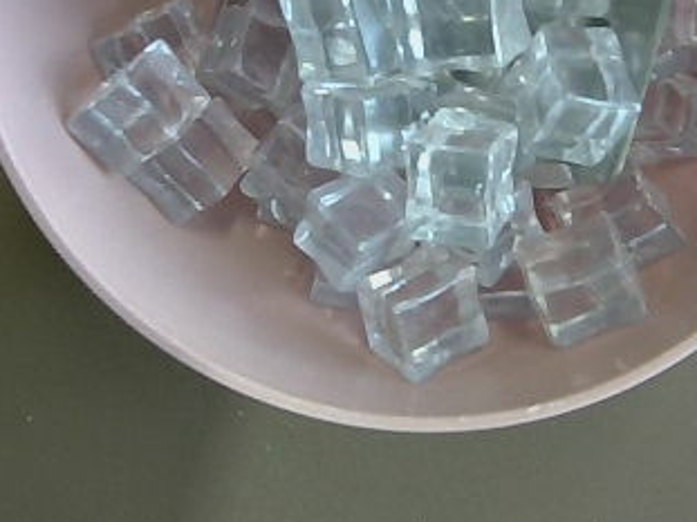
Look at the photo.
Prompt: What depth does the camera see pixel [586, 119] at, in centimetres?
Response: 22.0 centimetres.

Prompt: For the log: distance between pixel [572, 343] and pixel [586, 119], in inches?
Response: 2.2 inches.

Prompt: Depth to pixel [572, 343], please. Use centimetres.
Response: 24.7 centimetres.

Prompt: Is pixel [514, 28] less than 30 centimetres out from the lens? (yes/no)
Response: Yes.

